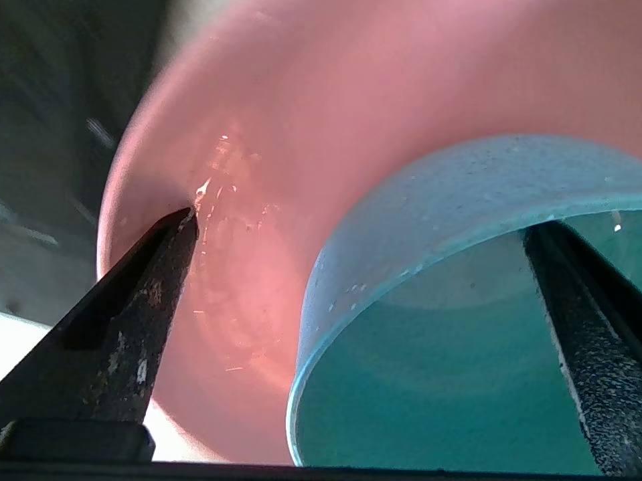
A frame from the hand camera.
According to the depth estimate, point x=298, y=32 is 11.7 centimetres from the camera.
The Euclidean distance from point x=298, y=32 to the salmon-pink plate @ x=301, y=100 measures 1.8 centimetres.
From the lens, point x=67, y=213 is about 13.2 centimetres away.
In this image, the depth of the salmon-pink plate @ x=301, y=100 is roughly 12.6 centimetres.
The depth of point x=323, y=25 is 11.7 centimetres.
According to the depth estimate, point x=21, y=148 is 12.0 centimetres from the camera.
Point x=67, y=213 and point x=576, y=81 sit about 15.6 centimetres from each other.
